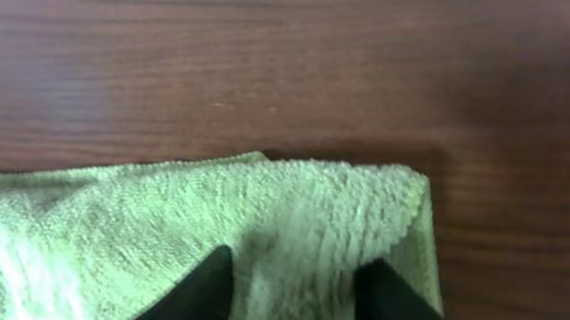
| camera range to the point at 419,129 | 13.5 cm. |
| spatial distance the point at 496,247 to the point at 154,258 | 12.2 cm. |
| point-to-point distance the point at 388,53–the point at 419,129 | 4.2 cm. |
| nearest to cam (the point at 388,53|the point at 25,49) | The point at 388,53. |
